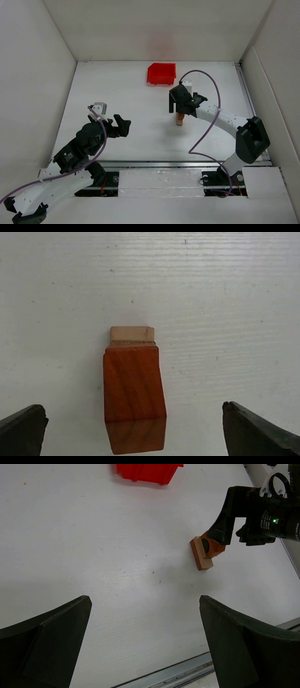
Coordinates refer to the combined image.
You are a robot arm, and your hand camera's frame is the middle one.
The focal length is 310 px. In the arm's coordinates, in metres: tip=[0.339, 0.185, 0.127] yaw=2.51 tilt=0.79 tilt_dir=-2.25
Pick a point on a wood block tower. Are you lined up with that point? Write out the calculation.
Wood block tower: at (134, 402)
Going straight down, the gripper lands at: (132, 403)
Offset right in the image ≈ 0.001 m
Offset up in the image ≈ 0.001 m
Image right, in the arm's axes = (cos(yaw), sin(yaw)) = (cos(2.51), sin(2.51)) = (-0.807, 0.590)
Image up, in the arm's axes = (-sin(yaw), cos(yaw)) = (-0.590, -0.807)
Move = offset right · image right + offset up · image up = 0.001 · (-0.807, 0.590) + 0.001 · (-0.590, -0.807) = (-0.001, 0.000) m
Target = tip + move = (0.339, 0.185) + (-0.001, 0.000) = (0.338, 0.185) m
Length of the move = √((-0.001)² + 0.000²) = 0.001 m
Lined up (within 0.02 m)? 0.001 < 0.02, so yes
